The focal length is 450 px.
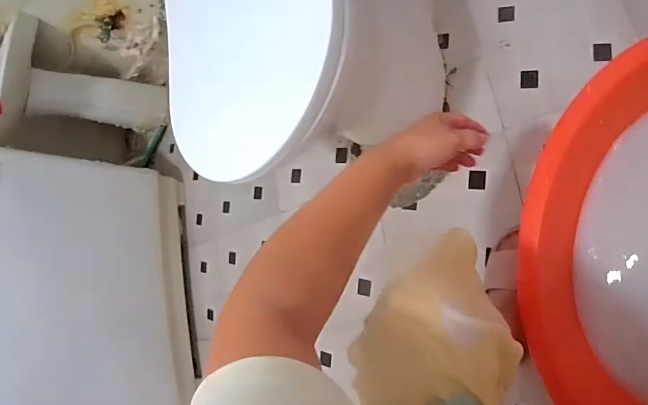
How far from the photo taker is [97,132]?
5.002ft

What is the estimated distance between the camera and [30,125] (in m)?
1.218

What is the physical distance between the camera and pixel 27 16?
1.020 m

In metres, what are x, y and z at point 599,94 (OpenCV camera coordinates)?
(0.379, -0.154, 0.523)

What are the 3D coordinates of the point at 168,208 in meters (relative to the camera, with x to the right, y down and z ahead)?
(-0.497, 0.018, 1.361)

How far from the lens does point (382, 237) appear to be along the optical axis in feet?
3.023

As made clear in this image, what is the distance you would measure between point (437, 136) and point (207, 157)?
13.51 inches

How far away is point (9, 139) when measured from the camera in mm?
1169

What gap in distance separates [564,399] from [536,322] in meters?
0.131

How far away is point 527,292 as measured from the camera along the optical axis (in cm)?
57.1

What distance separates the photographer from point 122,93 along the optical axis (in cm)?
147.6

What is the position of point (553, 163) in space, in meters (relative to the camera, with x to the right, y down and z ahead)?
(0.322, -0.056, 0.570)

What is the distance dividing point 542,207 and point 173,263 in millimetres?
1076

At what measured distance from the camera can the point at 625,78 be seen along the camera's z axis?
1.662 feet

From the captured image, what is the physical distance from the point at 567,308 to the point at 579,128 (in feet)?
0.904

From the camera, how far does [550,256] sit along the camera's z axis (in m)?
0.579
